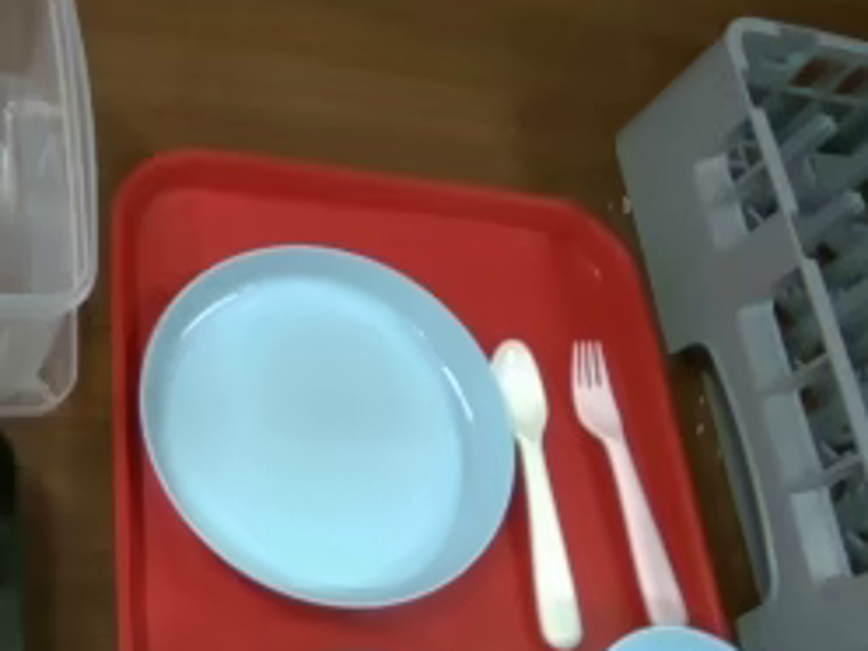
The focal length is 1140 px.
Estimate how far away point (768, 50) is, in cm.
62.7
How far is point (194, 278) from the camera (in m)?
0.562
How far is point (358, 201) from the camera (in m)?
0.609
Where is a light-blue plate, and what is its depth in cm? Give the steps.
Pixel: (323, 414)
Edge pixels: (188, 287), (465, 565)
Span in the image = √((465 - 188)² + (565 - 287)²) = 392 px
Physical span ≈ 18.3 cm
Distance from the camera = focal length × physical span / span in the image = 1140 × 18.3 / 392 = 53.2 cm
